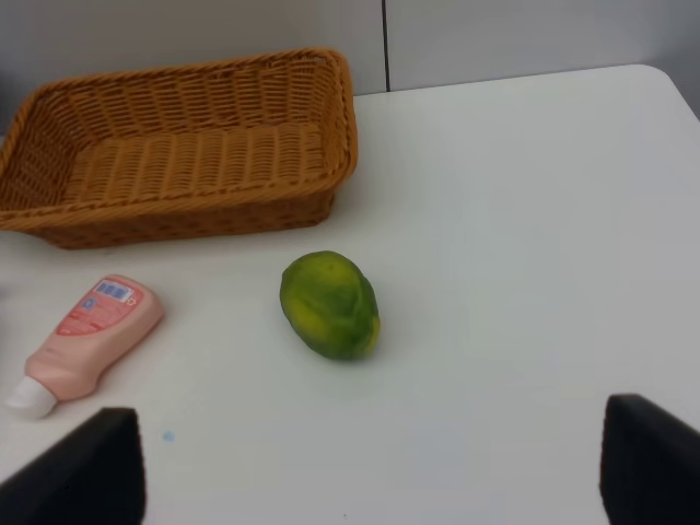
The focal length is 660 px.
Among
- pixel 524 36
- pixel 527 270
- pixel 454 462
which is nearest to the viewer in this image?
pixel 454 462

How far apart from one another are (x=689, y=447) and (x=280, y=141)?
1.815 feet

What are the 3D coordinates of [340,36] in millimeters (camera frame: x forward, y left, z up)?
(618, 6, 216)

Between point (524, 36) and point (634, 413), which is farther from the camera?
point (524, 36)

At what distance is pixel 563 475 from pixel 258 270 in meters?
0.27

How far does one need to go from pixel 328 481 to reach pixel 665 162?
38.0 centimetres

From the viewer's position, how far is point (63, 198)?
59.8cm

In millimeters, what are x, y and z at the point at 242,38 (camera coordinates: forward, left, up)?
(618, 98, 214)

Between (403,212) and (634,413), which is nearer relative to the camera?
(634,413)

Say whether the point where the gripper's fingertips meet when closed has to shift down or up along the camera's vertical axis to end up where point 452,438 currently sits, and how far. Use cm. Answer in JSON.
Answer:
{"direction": "down", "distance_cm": 7.2}

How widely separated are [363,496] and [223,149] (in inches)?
14.26

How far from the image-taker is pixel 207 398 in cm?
44.2

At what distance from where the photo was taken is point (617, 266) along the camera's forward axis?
1.561 feet

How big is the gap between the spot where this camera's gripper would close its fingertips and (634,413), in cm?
4.5

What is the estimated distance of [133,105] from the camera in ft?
2.06

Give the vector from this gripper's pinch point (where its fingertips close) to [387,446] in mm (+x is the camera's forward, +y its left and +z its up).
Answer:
(281, -20, -77)

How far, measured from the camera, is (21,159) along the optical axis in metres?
0.56

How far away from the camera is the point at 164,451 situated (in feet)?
1.38

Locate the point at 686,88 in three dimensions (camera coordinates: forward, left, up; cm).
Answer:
(66.8, -34.0, 18.1)

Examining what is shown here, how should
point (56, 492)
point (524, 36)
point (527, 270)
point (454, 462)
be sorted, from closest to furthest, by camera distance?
point (56, 492) < point (454, 462) < point (527, 270) < point (524, 36)

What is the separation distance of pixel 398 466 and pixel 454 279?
152 mm

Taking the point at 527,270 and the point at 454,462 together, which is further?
the point at 527,270

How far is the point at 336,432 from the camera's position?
412 millimetres

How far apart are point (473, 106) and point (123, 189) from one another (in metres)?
0.34

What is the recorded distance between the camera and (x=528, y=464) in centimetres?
38.3

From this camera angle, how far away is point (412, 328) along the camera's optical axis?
18.09 inches

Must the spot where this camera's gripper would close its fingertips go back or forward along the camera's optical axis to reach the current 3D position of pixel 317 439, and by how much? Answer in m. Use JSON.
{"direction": "forward", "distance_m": 0.291}
